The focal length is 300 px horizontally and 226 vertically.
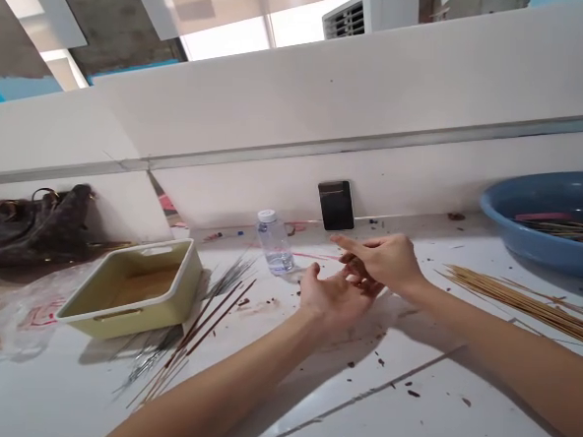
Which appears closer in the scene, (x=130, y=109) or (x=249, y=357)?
(x=249, y=357)

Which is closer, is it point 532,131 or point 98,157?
point 532,131

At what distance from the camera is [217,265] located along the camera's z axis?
2.390 feet

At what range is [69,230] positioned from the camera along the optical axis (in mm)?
843

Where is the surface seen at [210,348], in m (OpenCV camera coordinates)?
(-0.125, 0.272, 0.458)

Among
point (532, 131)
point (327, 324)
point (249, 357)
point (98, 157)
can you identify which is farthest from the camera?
point (98, 157)

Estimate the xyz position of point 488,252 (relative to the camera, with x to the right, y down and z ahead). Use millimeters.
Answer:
(406, 96, 601)

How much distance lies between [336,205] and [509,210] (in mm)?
379

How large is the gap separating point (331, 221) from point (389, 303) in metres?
0.345

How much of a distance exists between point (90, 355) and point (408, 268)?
549mm

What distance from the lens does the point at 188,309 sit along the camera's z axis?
1.820 ft

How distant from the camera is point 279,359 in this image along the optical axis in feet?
1.147

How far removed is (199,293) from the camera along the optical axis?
61.7 centimetres

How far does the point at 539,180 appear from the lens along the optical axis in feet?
2.086

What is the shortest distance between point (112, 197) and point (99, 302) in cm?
44.3

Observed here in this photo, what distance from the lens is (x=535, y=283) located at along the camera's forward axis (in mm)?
500

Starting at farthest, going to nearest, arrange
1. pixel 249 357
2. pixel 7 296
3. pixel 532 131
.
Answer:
1. pixel 7 296
2. pixel 532 131
3. pixel 249 357

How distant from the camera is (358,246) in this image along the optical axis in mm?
408

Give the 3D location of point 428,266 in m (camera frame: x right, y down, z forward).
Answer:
(0.276, 0.130, 0.590)

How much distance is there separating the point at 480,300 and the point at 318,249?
1.172ft

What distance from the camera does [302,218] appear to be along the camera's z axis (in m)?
0.873

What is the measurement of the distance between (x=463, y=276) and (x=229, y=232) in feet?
2.060
